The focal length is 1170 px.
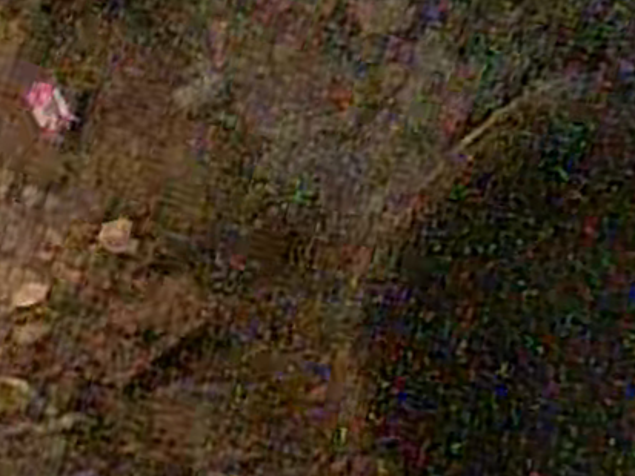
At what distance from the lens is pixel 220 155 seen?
32.42 inches

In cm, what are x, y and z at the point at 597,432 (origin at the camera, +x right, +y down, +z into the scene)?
(15.9, 11.0, 70.2)

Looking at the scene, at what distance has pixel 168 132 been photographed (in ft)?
2.72

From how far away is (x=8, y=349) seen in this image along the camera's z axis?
736 mm

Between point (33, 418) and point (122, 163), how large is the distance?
19.5 centimetres

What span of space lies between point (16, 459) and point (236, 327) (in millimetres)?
162

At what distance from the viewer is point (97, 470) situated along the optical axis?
0.71 meters

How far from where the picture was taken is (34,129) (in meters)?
0.82

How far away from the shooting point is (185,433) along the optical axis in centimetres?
72.7

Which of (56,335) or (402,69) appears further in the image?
(402,69)

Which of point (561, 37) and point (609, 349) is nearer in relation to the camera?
point (609, 349)

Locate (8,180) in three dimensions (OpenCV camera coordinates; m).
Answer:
(-0.214, -0.039, 0.792)

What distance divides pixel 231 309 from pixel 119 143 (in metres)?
0.15

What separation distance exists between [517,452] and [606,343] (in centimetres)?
8.3

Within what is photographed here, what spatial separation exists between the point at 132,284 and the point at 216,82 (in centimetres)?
17.1

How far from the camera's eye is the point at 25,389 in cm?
72.6

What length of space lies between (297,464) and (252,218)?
6.77 inches

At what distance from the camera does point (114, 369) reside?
0.74 metres

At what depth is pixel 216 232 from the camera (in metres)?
0.79

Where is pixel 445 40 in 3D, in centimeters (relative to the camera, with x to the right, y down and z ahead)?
(9.1, -14.1, 83.8)

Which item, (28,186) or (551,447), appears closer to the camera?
(551,447)
